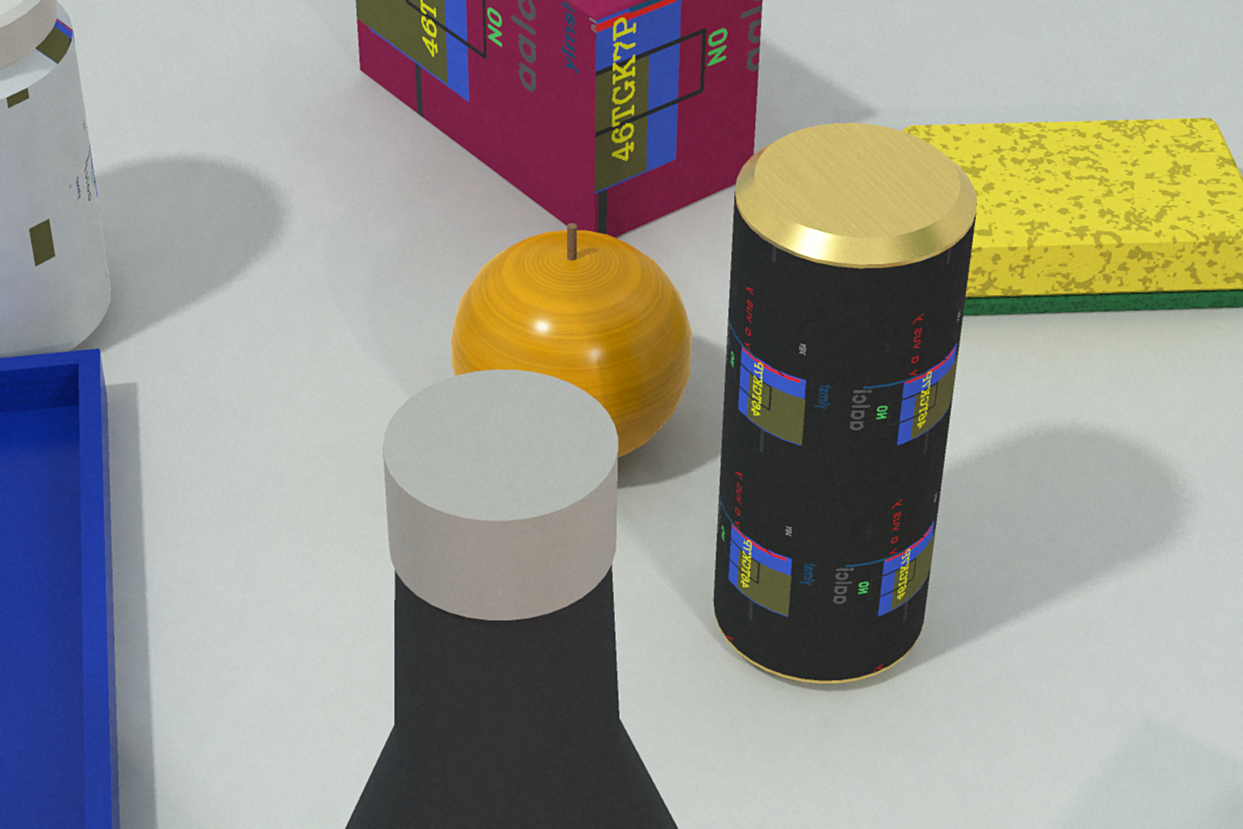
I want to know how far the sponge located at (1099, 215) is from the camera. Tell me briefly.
Somewhere near 71.0 cm.
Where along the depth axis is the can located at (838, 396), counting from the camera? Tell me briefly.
53.7 cm from the camera.
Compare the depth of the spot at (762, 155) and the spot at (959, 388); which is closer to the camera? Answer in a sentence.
The spot at (762, 155) is closer to the camera.
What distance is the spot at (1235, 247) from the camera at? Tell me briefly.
Looks like 70.6 cm.
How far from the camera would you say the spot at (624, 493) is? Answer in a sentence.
I'd estimate 65.3 cm.
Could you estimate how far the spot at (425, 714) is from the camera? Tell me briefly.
Close to 32.6 cm.
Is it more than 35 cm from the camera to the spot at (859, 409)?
Yes.
